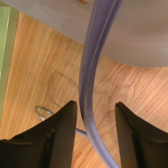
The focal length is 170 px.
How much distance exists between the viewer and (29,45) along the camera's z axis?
216 millimetres

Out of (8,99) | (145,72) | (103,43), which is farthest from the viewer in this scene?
(8,99)

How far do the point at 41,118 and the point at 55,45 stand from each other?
0.12m

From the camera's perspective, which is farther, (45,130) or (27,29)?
(27,29)

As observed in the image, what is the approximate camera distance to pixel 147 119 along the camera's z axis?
0.20 metres

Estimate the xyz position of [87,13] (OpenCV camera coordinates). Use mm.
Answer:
(2, -31, 76)

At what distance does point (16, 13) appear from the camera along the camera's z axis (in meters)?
0.20

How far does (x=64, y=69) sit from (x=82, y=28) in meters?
0.14

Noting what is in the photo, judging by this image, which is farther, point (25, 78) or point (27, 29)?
point (25, 78)

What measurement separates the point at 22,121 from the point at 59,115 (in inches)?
7.39

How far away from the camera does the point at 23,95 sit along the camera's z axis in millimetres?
253

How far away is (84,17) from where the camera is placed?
0.250 feet

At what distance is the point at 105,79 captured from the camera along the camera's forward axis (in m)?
0.20

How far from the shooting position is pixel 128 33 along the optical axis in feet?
0.24

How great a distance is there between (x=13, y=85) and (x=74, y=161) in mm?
153

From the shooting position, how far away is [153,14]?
15.2 centimetres

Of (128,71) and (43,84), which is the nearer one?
(128,71)

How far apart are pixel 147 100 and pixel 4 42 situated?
0.19 metres

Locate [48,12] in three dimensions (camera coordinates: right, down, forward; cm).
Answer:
(-1.7, -3.4, 8.0)

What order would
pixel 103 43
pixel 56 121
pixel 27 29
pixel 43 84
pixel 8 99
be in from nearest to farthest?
pixel 103 43 < pixel 56 121 < pixel 27 29 < pixel 43 84 < pixel 8 99

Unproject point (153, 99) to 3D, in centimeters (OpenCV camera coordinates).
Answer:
(8.0, 1.8, 18.8)

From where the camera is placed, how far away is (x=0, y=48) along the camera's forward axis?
8.48 inches

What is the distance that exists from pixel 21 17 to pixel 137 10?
13.3 centimetres
